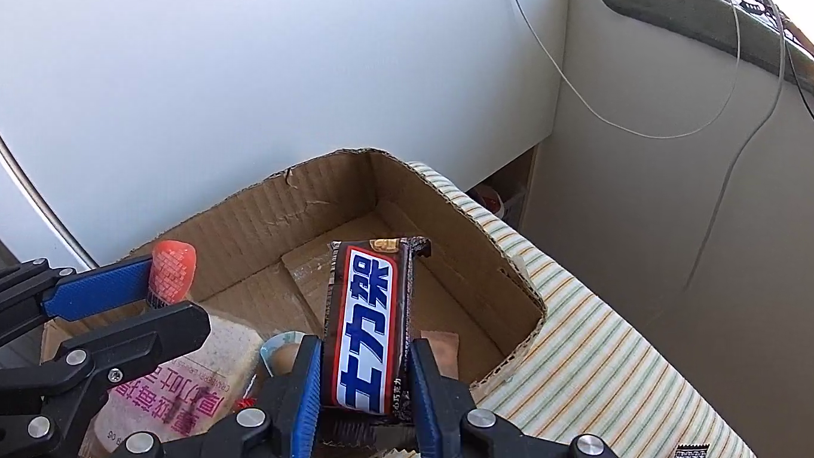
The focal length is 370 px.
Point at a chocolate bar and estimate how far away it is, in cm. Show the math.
Location: (366, 348)
Edge pixels: (326, 323), (408, 330)
Size in pixels = √((408 − 326)² + (330 − 323)²) = 82 px
Real size ≈ 2.6 cm
Depth = focal length × real size / size in pixels = 370 × 2.6 / 82 = 11.7 cm
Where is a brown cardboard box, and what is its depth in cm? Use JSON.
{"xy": [263, 269], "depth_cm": 26.0}
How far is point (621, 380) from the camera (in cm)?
16.9
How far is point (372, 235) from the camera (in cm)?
26.4
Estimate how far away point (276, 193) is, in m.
0.24
